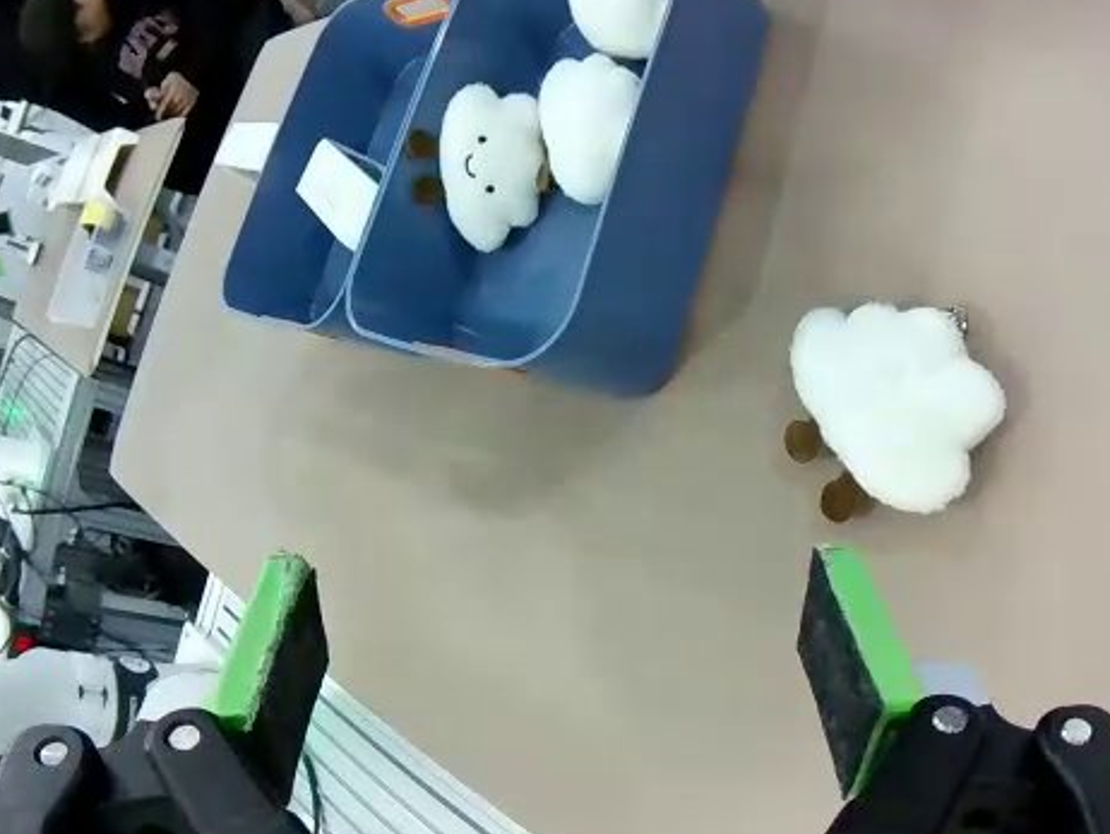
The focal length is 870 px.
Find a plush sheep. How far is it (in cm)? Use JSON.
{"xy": [491, 138], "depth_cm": 52.3}
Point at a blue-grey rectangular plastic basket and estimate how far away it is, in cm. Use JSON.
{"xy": [582, 301], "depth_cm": 39.2}
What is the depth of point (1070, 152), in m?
0.336
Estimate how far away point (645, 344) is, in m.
0.433
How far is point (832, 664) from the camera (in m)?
0.116
